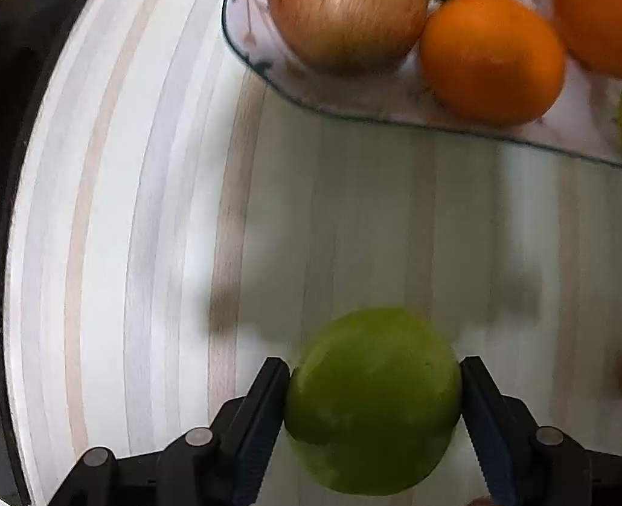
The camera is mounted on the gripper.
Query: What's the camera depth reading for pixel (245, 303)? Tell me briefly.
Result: Roughly 154 mm.
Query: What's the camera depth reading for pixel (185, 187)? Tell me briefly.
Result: Roughly 161 mm.
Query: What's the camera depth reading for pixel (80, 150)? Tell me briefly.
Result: Roughly 168 mm.
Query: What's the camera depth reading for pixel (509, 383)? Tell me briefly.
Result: Roughly 144 mm.
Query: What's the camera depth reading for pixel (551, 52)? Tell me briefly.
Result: Roughly 105 mm.
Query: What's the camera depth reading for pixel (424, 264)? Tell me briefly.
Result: Roughly 152 mm.
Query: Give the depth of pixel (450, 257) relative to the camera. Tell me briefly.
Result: Close to 151 mm.
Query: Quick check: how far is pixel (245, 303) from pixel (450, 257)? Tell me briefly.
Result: Best guess: 90 mm.
